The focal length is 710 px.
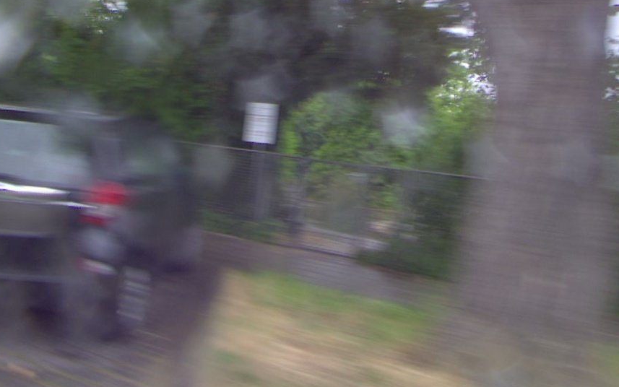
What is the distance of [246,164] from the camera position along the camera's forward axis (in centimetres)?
1132

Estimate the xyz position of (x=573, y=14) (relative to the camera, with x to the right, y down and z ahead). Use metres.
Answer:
(1.49, -0.98, 4.04)

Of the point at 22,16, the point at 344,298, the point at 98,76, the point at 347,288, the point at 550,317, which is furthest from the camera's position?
the point at 22,16

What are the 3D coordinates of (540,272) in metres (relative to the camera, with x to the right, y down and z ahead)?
(1.28, 0.42, 4.01)

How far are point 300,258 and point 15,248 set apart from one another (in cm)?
515

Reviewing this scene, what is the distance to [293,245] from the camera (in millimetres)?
10051

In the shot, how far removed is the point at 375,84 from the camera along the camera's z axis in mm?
10916

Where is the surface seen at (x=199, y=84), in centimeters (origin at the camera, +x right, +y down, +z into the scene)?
(-189, -178, 1210)

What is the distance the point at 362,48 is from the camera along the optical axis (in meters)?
10.9

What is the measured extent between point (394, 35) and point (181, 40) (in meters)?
4.18

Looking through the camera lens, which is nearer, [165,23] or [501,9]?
[501,9]

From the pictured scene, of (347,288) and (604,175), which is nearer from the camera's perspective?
(604,175)

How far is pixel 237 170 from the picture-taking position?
1148 centimetres

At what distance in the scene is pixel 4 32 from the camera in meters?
12.9

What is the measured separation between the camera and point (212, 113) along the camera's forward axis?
11092 mm

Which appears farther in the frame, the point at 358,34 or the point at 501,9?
the point at 358,34

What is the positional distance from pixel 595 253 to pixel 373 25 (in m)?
6.00

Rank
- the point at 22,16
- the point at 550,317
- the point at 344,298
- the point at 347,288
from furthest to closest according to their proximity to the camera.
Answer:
the point at 22,16, the point at 347,288, the point at 344,298, the point at 550,317

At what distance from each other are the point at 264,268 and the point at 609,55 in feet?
13.6

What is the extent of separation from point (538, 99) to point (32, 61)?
11.8m

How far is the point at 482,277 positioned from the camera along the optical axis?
4.31m

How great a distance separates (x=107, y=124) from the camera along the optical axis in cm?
1299

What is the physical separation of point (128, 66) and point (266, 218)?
4.48 meters
